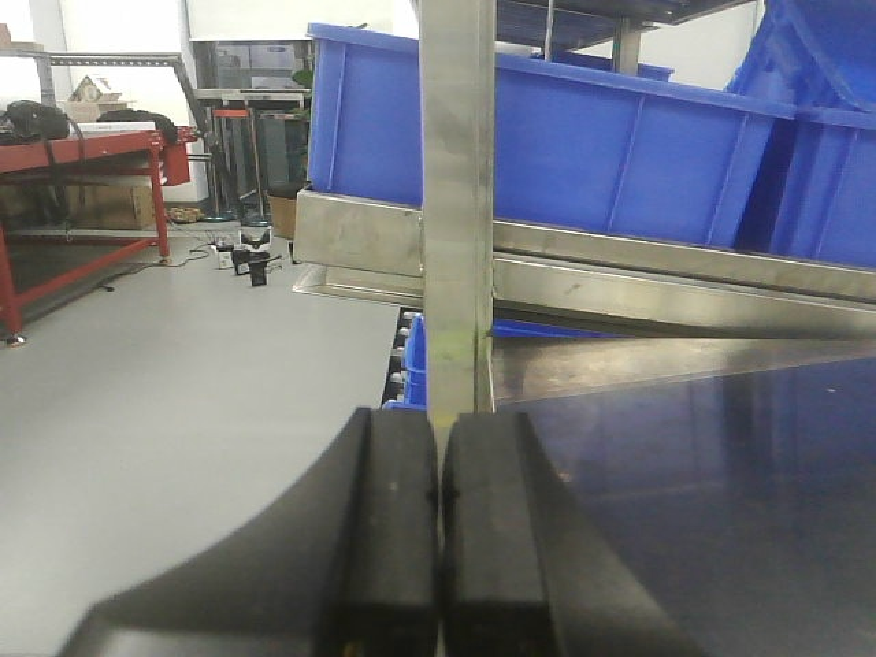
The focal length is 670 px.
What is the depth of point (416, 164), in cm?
69.1
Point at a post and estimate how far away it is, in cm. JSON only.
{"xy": [457, 28], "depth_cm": 55.2}
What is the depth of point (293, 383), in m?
2.455
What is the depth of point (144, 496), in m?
1.761
